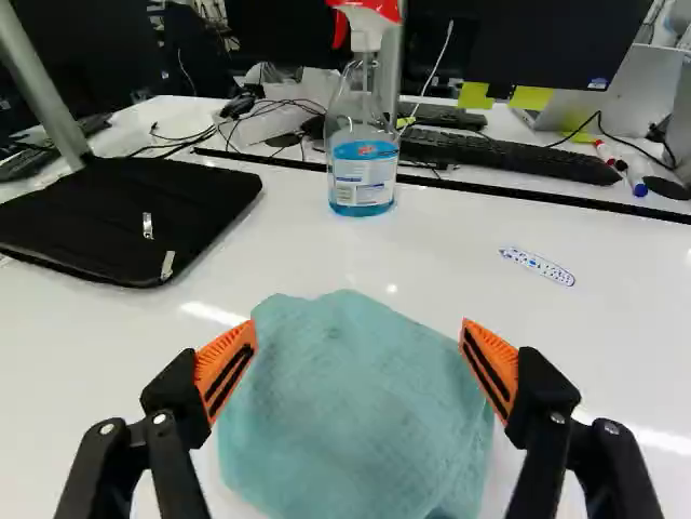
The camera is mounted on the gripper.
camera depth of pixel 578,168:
493 mm
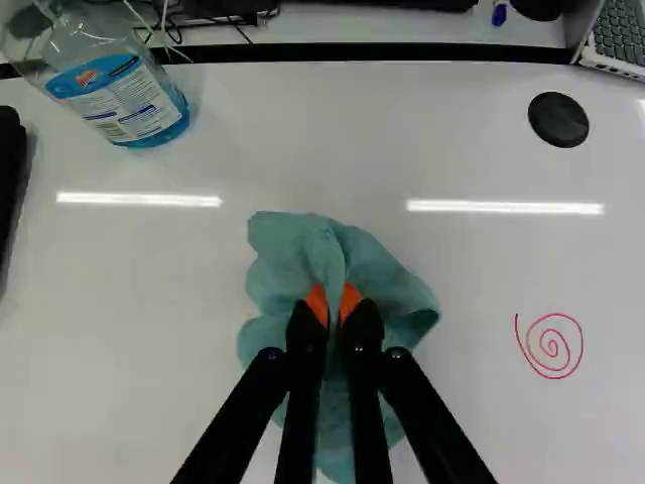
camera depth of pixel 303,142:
323 mm
